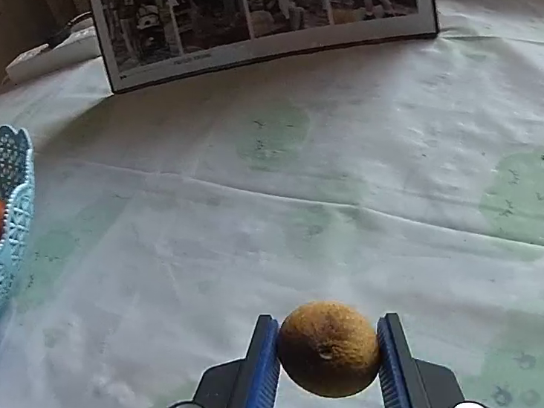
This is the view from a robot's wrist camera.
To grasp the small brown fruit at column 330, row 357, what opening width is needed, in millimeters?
25 mm
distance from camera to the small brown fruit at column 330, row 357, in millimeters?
105 mm
